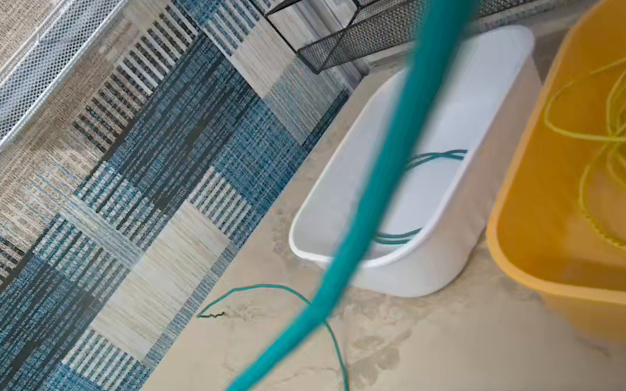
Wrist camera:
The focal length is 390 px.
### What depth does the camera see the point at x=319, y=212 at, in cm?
43.9 cm.

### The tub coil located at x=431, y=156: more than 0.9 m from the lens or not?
No.

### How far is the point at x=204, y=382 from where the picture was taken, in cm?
44.6 cm.

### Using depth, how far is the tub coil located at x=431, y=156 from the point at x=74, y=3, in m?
0.476 m.

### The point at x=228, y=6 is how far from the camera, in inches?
25.9 in.

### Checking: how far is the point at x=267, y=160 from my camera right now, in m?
0.714 m.

